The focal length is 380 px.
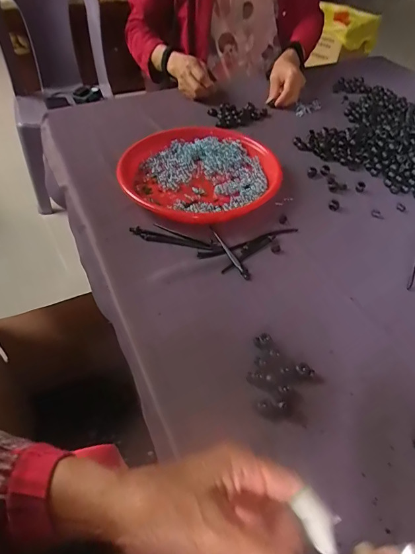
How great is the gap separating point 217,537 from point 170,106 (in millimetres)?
819

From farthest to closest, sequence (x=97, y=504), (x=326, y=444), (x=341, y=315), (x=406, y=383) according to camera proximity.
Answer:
(x=341, y=315), (x=406, y=383), (x=326, y=444), (x=97, y=504)

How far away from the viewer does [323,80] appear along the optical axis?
3.049 feet

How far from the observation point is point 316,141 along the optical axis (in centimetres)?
70.4

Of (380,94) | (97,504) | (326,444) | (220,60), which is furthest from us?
(220,60)

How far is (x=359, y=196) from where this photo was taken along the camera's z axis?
60.4 cm

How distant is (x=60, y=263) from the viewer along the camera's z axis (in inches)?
61.30

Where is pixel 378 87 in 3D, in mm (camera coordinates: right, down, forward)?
(404, -446, 889)

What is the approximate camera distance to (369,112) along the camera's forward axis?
78.8 centimetres

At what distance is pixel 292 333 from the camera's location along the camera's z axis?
1.372 feet

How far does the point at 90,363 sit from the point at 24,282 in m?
0.970

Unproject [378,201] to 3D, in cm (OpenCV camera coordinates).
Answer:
(26.9, -11.8, 59.2)

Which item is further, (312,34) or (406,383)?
(312,34)

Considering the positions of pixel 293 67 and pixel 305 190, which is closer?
pixel 305 190

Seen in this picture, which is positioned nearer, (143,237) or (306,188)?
(143,237)

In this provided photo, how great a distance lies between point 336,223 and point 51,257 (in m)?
1.268

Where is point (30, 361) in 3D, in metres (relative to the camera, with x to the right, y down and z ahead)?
(-0.356, 0.169, 0.758)

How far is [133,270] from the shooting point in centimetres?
48.0

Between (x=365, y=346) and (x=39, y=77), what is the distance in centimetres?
225.3

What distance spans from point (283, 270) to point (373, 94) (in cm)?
61.5

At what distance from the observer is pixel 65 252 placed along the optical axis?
1.521 metres

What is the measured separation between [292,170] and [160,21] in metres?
0.665

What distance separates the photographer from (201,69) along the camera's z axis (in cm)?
82.1
